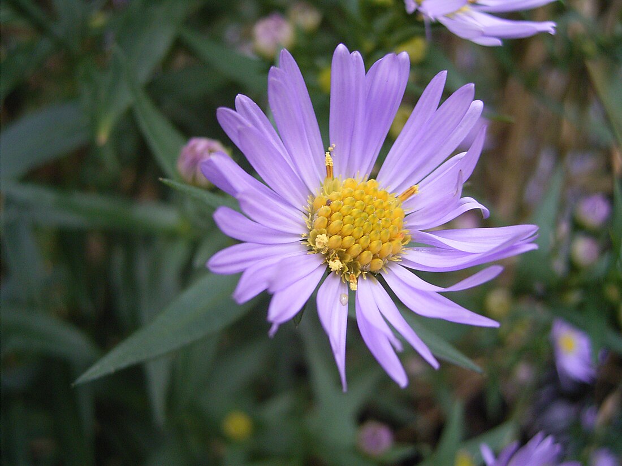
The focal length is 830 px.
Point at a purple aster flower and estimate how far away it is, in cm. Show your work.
Location: (356, 206)
Edges: (269, 74), (483, 325)
Span in the image = √((483 − 269)² + (325 − 74)²) = 330 px
Real span ≈ 3.4 cm
Distance = focal length × real span / span in the image = 830 × 3.4 / 330 = 8.6 cm
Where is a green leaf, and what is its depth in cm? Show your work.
Location: (175, 325)
Edges: (76, 382), (232, 290)
Span in the image = √((232 − 76)² + (382 − 290)²) = 181 px
Real span ≈ 2.0 cm
Distance = focal length × real span / span in the image = 830 × 2.0 / 181 = 9.2 cm
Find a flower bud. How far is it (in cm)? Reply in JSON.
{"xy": [196, 159], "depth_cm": 9.4}
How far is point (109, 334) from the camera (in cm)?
13.4
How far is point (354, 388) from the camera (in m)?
0.130
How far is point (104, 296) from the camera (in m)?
0.138
